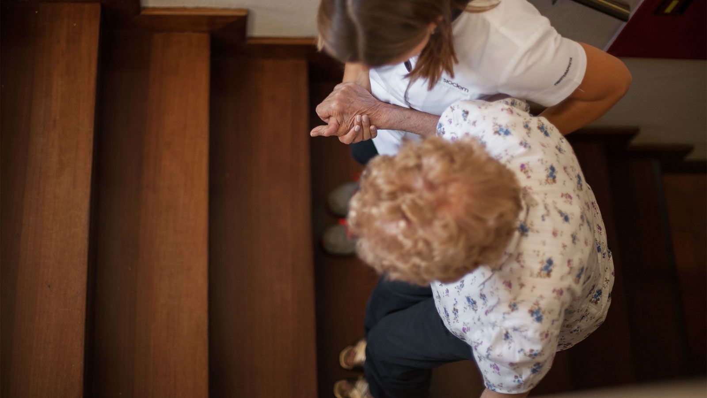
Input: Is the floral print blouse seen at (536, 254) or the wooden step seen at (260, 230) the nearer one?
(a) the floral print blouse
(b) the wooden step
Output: a
